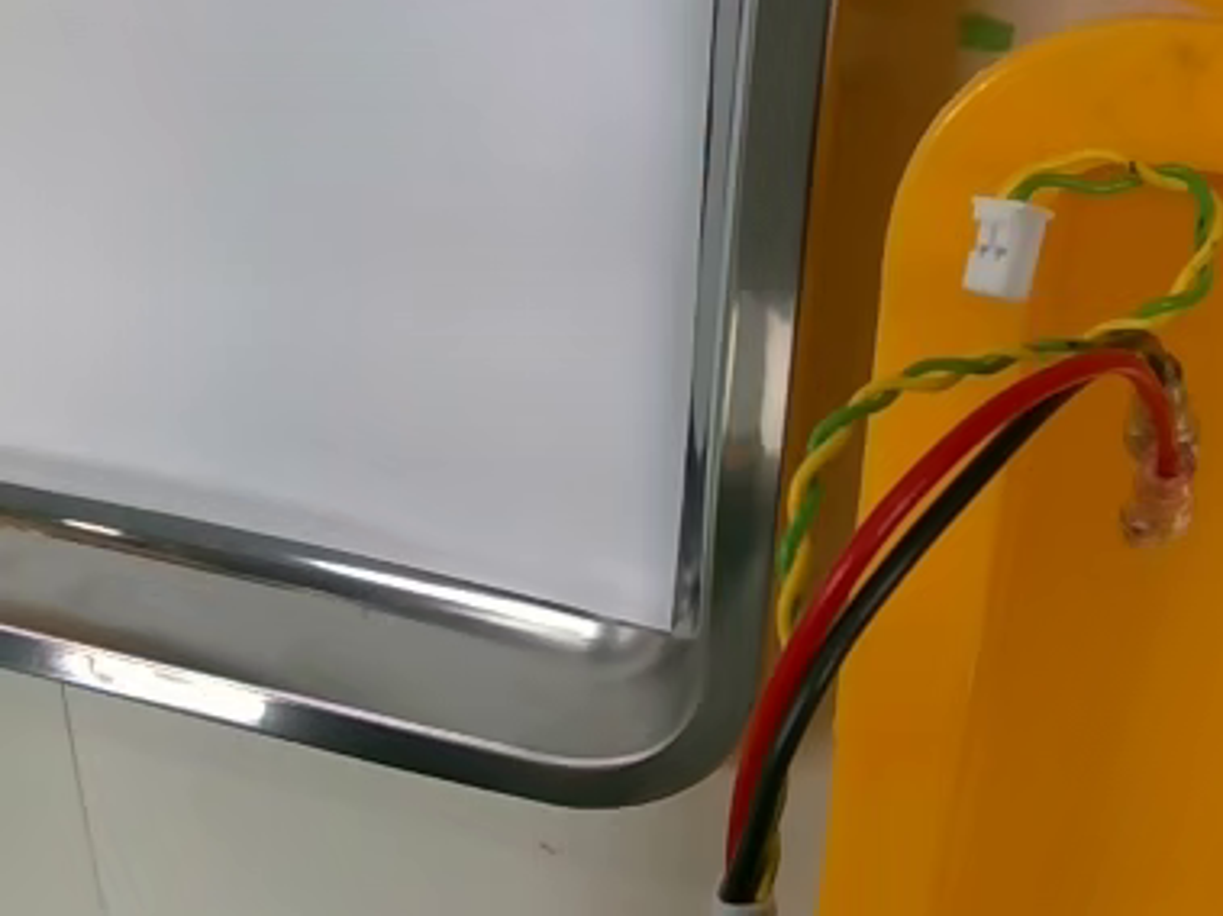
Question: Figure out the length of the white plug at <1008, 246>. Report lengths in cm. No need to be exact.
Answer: 1 centimetre.

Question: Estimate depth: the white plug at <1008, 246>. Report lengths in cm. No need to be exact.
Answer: 13 centimetres.

